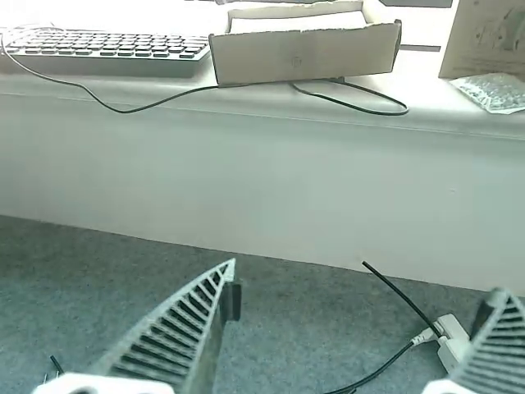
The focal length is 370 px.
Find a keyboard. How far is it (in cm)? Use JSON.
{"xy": [107, 42], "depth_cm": 44.1}
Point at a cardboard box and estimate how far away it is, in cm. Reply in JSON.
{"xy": [303, 49], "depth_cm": 36.7}
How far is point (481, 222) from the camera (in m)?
0.441
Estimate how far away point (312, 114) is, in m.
0.377
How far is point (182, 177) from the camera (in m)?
0.504
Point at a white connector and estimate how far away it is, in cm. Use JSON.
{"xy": [451, 345], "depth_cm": 41.1}
